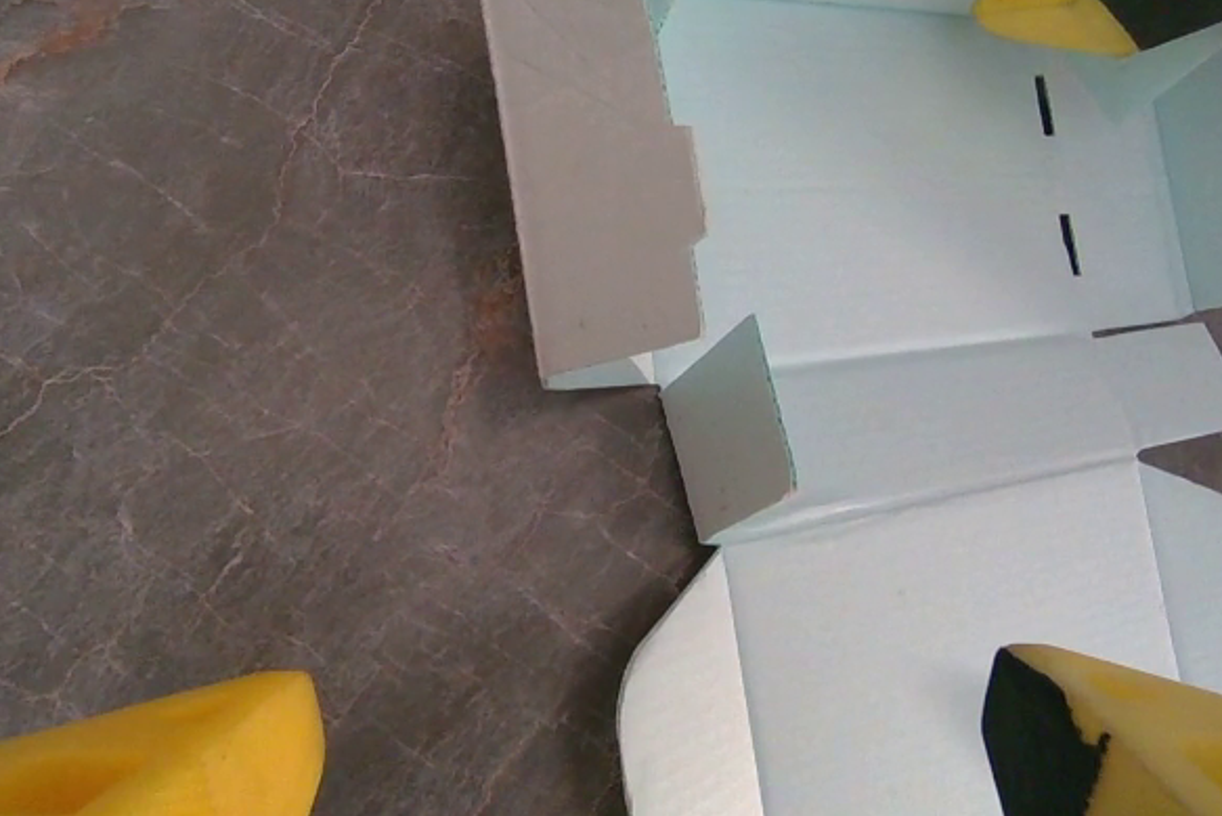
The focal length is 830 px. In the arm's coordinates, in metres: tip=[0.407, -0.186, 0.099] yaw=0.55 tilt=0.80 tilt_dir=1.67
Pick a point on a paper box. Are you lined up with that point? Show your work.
Paper box: at (902, 154)
Spot straight below the gripper: (488, 650)
Offset right in the image ≈ 0.114 m
Offset up in the image ≈ 0.135 m
Image right, in the arm's axes = (cos(yaw), sin(yaw)) = (cos(0.55), sin(0.55)) = (0.853, 0.523)
Image up, in the arm's axes = (-sin(yaw), cos(yaw)) = (-0.523, 0.853)
Move = offset right × image right + offset up × image up = 0.114 × (0.853, 0.523) + 0.135 × (-0.523, 0.853) = (0.027, 0.175) m
Goal = tip + move = (0.407, -0.186) + (0.027, 0.175) = (0.434, -0.011) m
Distance to move = √(0.027² + 0.175²) = 0.177 m
Lined up (within 0.02 m)? 0.177 ≥ 0.02, so no
